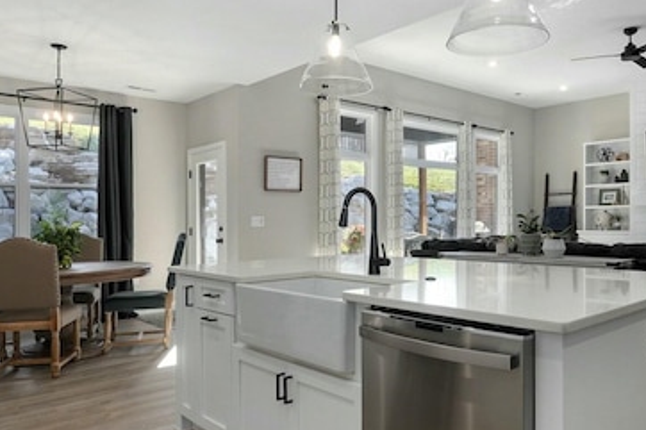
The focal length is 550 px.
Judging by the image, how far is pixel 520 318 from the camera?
129cm

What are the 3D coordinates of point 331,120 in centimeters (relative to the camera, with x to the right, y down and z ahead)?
(12, -112, 651)

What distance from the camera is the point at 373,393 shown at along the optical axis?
1.71m

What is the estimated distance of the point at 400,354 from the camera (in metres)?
1.60

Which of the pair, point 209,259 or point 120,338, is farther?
point 209,259

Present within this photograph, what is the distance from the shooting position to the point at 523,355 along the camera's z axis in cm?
128

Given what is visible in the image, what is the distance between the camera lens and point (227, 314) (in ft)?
8.34

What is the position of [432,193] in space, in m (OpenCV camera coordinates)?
(1.62, -0.31, 7.83)

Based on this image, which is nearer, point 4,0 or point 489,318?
point 489,318

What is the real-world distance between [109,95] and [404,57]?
3446 mm

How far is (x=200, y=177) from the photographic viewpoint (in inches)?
270

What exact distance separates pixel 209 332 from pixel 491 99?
7.06m

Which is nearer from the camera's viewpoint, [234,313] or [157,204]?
[234,313]

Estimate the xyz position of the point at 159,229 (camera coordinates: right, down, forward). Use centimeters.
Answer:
(-195, 17, 692)

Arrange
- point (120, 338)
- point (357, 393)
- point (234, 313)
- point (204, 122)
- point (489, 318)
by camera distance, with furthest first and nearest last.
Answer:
1. point (204, 122)
2. point (120, 338)
3. point (234, 313)
4. point (357, 393)
5. point (489, 318)

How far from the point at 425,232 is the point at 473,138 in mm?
1665

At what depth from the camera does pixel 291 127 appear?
21.1ft

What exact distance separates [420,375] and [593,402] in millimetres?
465

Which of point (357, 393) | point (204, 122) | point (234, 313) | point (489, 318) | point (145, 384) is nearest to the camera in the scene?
point (489, 318)

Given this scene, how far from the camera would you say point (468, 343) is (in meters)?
1.41

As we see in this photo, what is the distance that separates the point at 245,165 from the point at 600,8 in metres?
3.84

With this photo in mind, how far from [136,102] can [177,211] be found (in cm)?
138

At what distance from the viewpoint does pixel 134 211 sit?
6727 millimetres
